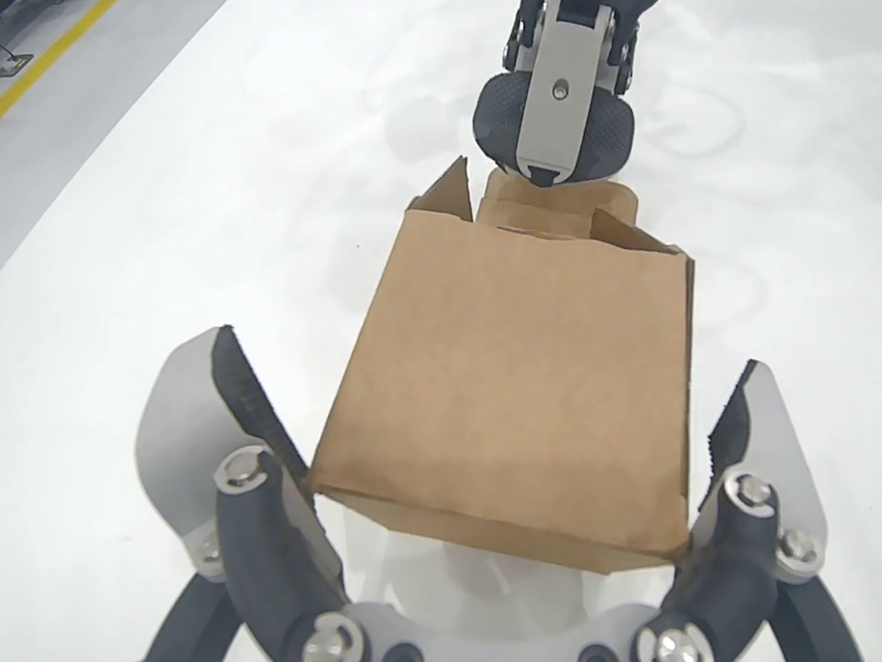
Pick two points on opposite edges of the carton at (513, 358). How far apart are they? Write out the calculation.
Real span ≈ 8.0 cm
Opposite edges: (361, 327), (689, 395)
Apparent span = sqrt((689 - 361)^2 + (395 - 327)^2) = 335 px
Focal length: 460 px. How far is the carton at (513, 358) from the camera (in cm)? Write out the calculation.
Distance from the camera = focal length * real span / apparent span = 460 * 8.0 / 335 = 11.0 cm
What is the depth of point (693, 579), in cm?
7.3
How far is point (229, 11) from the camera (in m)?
0.330
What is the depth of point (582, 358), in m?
0.108
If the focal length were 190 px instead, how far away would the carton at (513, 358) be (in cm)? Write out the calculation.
Distance from the camera = focal length * real span / apparent span = 190 * 8.0 / 335 = 4.5 cm
